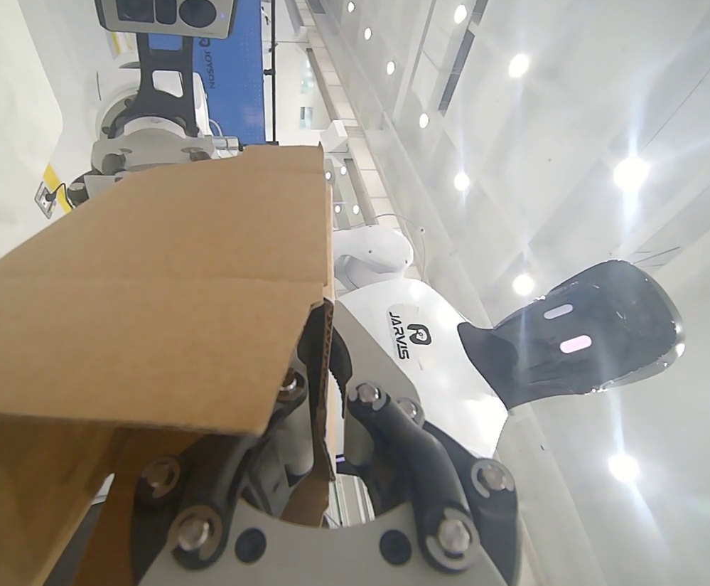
Out of the spot at pixel (546, 580) and the spot at pixel (630, 493), which is closer in?
the spot at pixel (630, 493)
Find the depth of the spot at pixel (689, 486).
about 9.8 feet
how much farther is the spot at pixel (503, 299) compared to the spot at pixel (27, 153)
about 14.7 feet
In terms of distance to the camera, which is greater: the spot at pixel (523, 156) or the spot at pixel (614, 534)?
the spot at pixel (523, 156)
Find the distance between the spot at pixel (546, 580) and the spot at pixel (523, 156).
about 17.9 feet
